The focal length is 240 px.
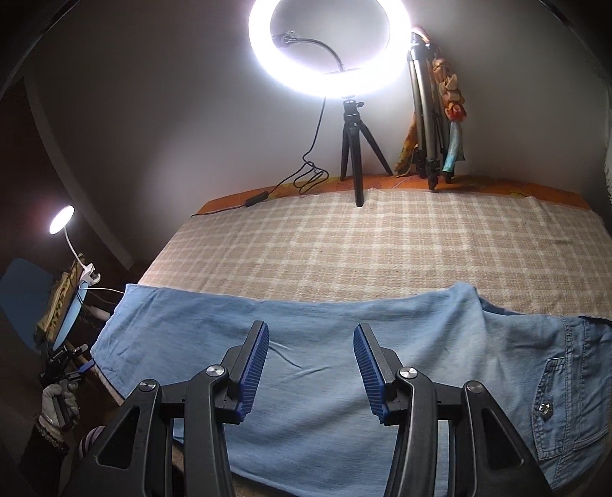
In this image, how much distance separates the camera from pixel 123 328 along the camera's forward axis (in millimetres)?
380

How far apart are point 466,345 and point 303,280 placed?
23.2 cm

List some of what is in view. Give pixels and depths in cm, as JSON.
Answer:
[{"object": "checked woven blanket", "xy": [363, 245], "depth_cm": 35.6}]

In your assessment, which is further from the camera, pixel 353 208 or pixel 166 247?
pixel 166 247

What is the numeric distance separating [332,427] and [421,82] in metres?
0.49

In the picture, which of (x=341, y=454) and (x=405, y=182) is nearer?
(x=341, y=454)

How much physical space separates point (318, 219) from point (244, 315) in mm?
225

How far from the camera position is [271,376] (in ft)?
0.78

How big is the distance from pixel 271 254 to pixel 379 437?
12.75 inches

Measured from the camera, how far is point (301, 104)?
39.8 cm

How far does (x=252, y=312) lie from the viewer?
31.1 cm

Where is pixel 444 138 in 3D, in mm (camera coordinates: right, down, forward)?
(253, -234, 339)

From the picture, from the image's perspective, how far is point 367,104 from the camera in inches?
14.93

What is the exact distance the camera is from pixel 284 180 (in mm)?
558

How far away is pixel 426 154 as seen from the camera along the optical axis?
0.40 meters

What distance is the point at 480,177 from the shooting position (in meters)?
0.40

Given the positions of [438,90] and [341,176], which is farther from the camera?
[341,176]

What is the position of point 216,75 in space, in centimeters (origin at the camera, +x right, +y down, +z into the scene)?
(-20.1, -41.7, 36.6)
